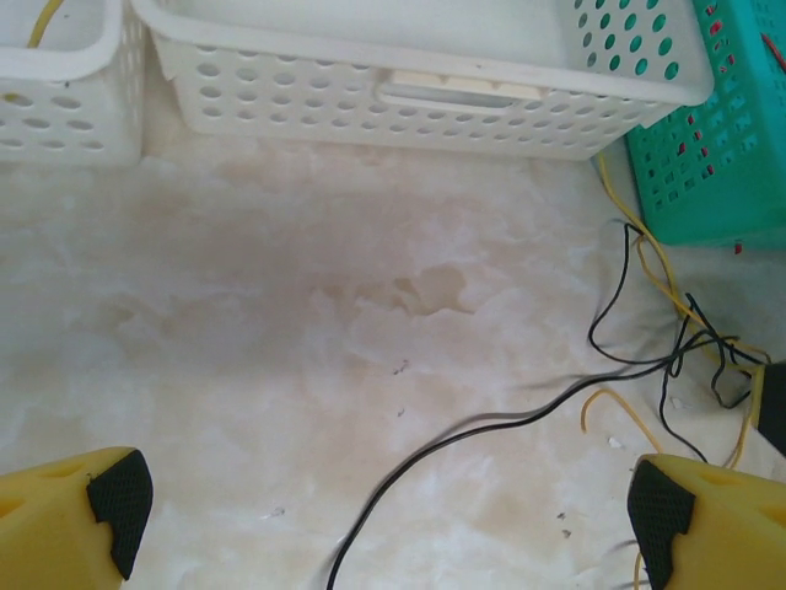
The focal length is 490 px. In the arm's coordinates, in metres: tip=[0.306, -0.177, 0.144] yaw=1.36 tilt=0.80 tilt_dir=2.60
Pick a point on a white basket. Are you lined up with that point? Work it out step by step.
White basket: pixel (500, 76)
Where the gripper would land if it went straight down: (294, 457)
Error right in the image ≈ 0.062 m
Error up in the image ≈ 0.149 m
Image right, in the arm's axes = (cos(yaw), sin(yaw)) = (cos(1.36), sin(1.36)) = (0.209, 0.978)
Image up, in the arm's axes = (-sin(yaw), cos(yaw)) = (-0.978, 0.209)
Move = error right × image right + error up × image up = 0.062 × (0.209, 0.978) + 0.149 × (-0.978, 0.209) = (-0.133, 0.092) m
Goal = tip + move = (0.306, -0.177) + (-0.133, 0.092) = (0.173, -0.085) m
Length of the move = √((-0.133)² + 0.092²) = 0.162 m
Lined up (within 0.02 m)? 0.162 ≥ 0.02, so no
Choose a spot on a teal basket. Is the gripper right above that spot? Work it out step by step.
Teal basket: pixel (710, 162)
Where the gripper would land if it went straight down: (294, 457)
Error right in the image ≈ 0.190 m
Error up in the image ≈ 0.143 m
Image right, in the arm's axes = (cos(yaw), sin(yaw)) = (cos(1.36), sin(1.36)) = (0.209, 0.978)
Image up, in the arm's axes = (-sin(yaw), cos(yaw)) = (-0.978, 0.209)
Move = error right × image right + error up × image up = 0.190 × (0.209, 0.978) + 0.143 × (-0.978, 0.209) = (-0.100, 0.216) m
Goal = tip + move = (0.306, -0.177) + (-0.100, 0.216) = (0.206, 0.039) m
Length of the move = √((-0.100)² + 0.216²) = 0.238 m
Lined up (within 0.02 m)? 0.238 ≥ 0.02, so no
